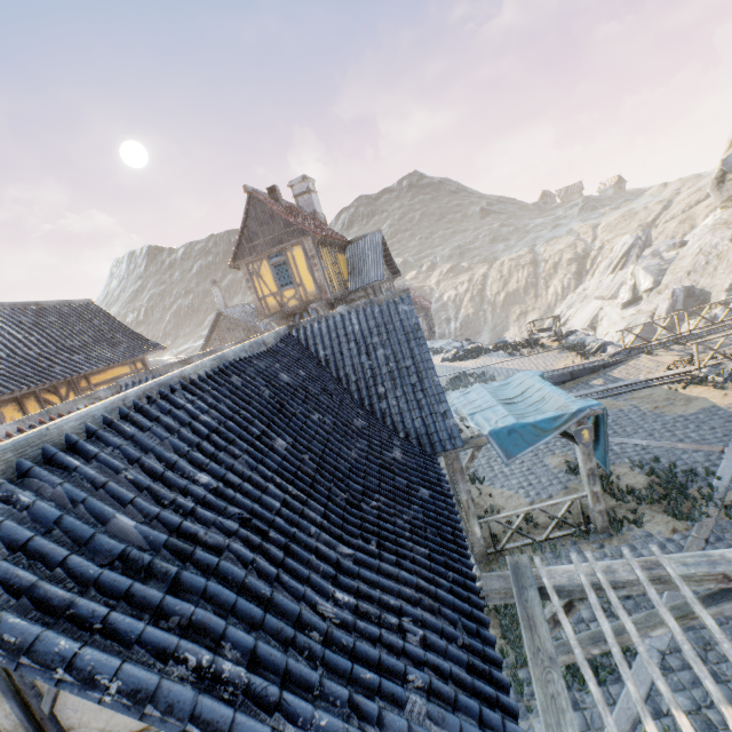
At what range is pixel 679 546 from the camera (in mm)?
7367

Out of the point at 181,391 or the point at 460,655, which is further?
the point at 181,391

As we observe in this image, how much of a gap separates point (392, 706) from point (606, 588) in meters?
2.76

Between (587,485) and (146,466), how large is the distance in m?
8.58

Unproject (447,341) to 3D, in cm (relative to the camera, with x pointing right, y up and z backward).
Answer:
(723, 217, -3234)

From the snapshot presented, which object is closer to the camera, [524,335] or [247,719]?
[247,719]

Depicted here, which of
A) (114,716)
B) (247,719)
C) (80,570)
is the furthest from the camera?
(114,716)

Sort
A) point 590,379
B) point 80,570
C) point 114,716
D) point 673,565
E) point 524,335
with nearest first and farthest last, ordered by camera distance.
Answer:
point 80,570, point 114,716, point 673,565, point 590,379, point 524,335

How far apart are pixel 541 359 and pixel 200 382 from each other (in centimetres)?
2059

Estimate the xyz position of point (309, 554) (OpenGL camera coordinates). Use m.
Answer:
(-0.48, -1.58, -3.08)

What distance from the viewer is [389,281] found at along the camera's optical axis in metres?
24.3

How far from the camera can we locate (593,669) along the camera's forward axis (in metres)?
5.75

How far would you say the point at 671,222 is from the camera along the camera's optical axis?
53.0 metres

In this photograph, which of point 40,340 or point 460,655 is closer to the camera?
point 460,655

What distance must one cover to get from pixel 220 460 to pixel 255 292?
1678 centimetres

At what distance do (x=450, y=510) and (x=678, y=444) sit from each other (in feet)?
30.3

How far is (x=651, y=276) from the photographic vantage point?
125ft

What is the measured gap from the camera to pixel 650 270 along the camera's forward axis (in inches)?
1532

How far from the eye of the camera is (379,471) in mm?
5262

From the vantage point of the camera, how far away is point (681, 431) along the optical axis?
10.9 metres

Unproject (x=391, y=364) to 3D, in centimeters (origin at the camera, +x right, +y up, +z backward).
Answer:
(56, 4, -797)

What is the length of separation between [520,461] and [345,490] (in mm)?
9382

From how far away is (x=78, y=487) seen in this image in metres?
2.38
